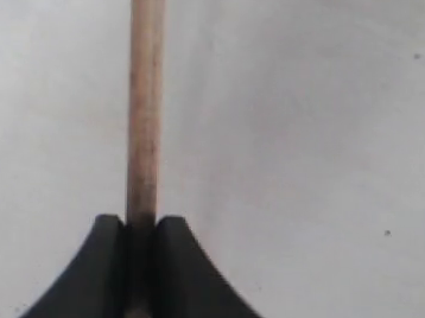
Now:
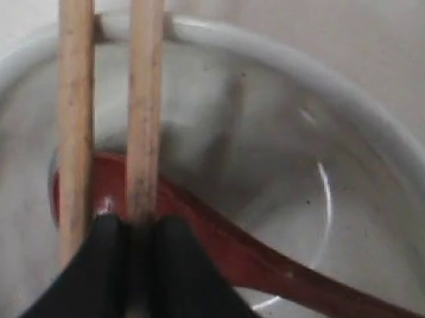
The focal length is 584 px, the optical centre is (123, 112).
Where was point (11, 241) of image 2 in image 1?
out of view
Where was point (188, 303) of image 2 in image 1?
on the gripper
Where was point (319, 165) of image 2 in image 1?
out of view
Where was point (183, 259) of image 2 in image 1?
on the gripper
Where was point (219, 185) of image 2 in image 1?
out of view
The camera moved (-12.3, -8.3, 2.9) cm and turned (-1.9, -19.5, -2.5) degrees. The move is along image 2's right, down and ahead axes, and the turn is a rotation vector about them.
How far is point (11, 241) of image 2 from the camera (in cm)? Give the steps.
Same point in image 1: out of view, so can't triangulate
Depth ≈ 17.2 cm
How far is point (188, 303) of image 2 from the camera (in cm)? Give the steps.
Same point in image 1: it moves with the camera, so can't triangulate
Depth ≈ 8.2 cm
